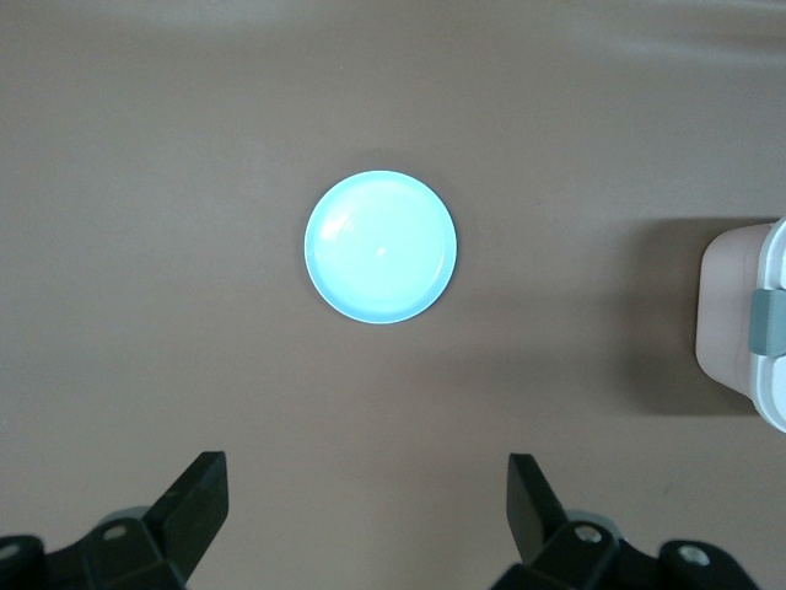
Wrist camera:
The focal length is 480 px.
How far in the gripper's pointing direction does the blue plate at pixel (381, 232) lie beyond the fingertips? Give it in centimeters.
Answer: 43.5 cm.
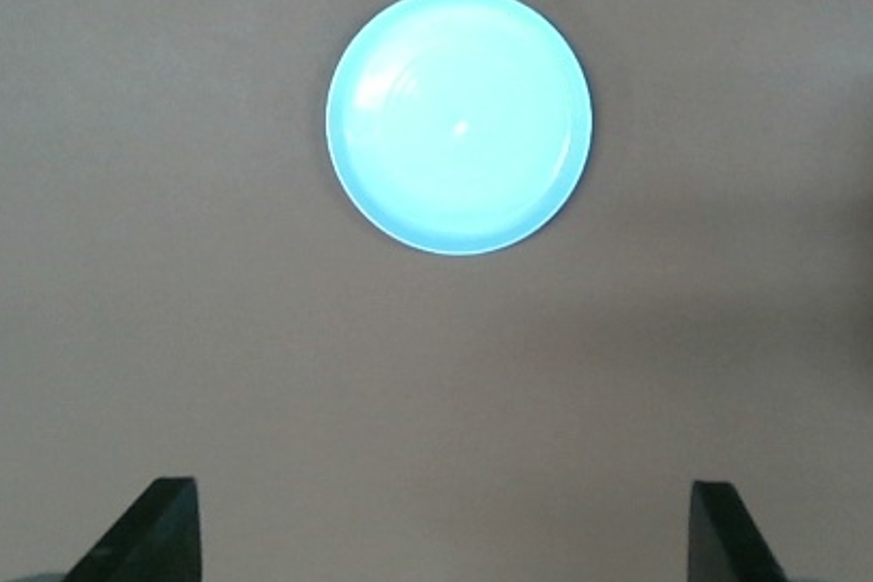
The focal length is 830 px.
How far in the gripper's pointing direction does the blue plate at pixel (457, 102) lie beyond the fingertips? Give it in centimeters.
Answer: 43.6 cm.
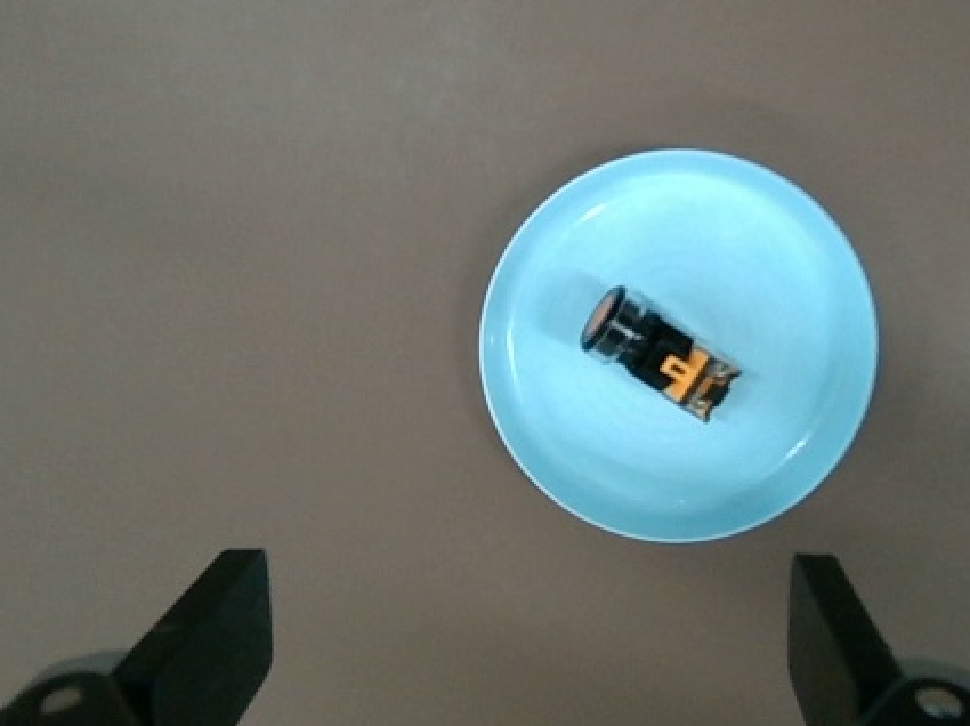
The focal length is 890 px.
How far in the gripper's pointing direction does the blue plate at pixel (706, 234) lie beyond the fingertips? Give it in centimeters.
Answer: 26.2 cm.
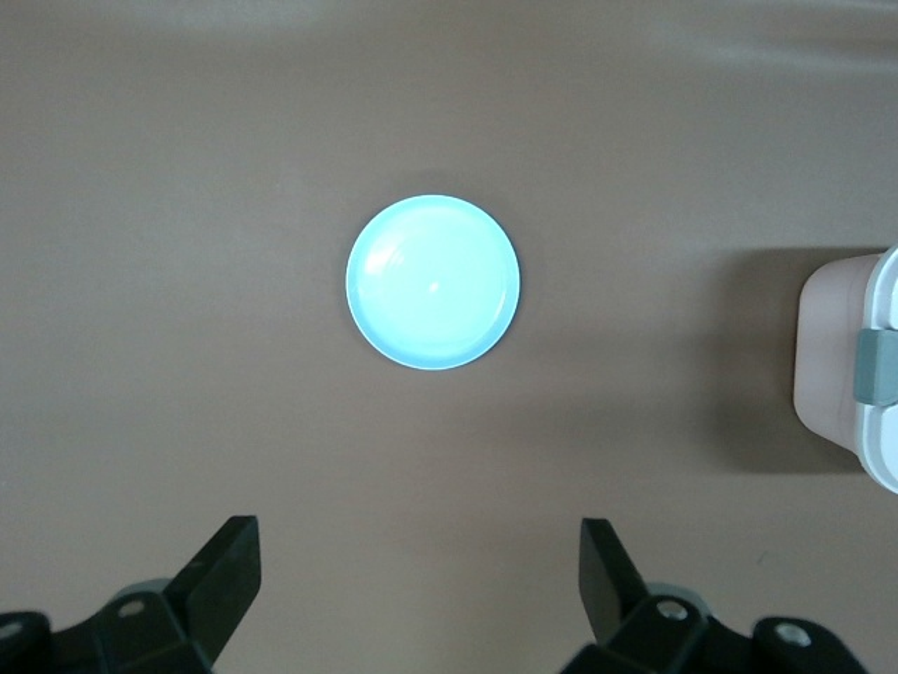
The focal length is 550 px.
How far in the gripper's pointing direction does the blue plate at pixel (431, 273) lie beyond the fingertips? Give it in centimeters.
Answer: 43.6 cm.
